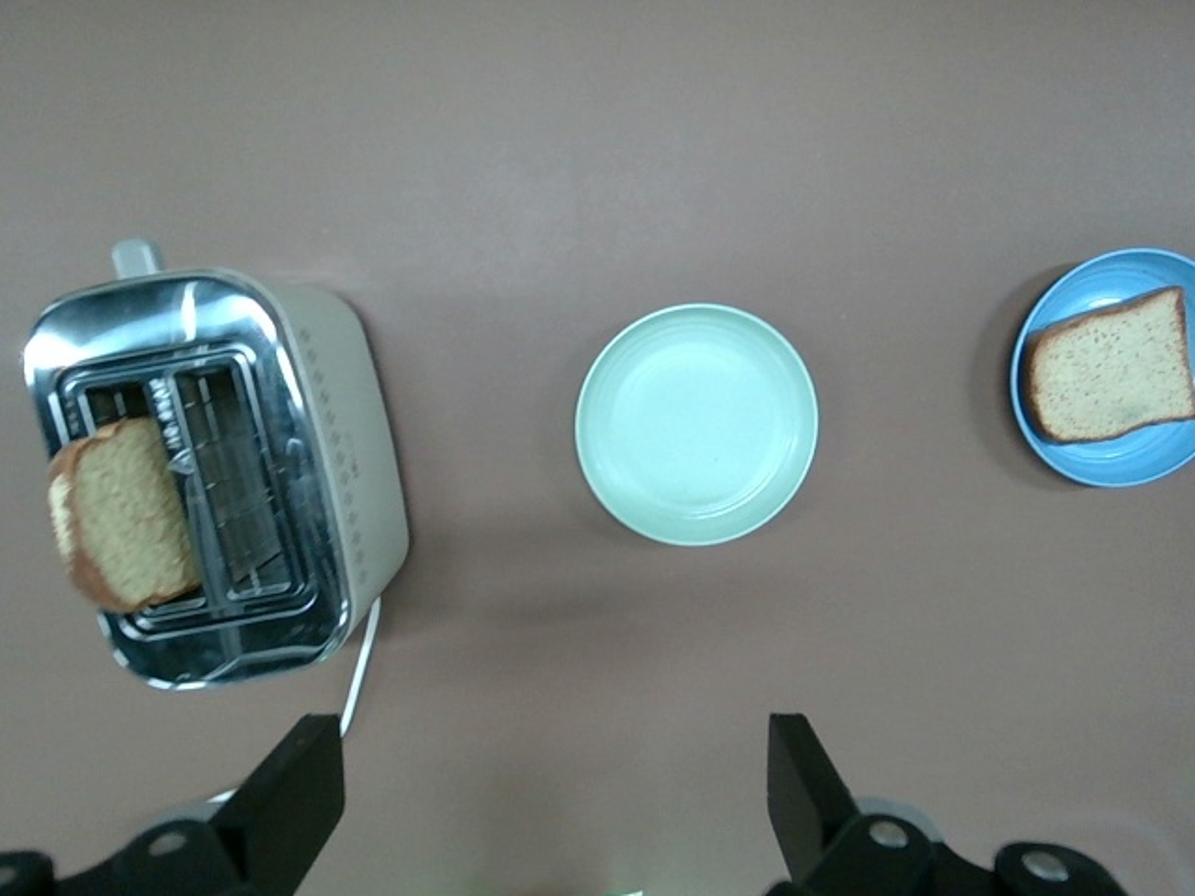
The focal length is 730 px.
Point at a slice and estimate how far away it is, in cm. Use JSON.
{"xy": [126, 551], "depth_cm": 40.3}
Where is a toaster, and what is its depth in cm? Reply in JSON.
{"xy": [251, 372], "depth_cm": 41.2}
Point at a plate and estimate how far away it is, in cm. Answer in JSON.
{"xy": [699, 402], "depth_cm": 60.4}
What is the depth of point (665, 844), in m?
0.679
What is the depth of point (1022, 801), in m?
0.685
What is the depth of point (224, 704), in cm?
63.8
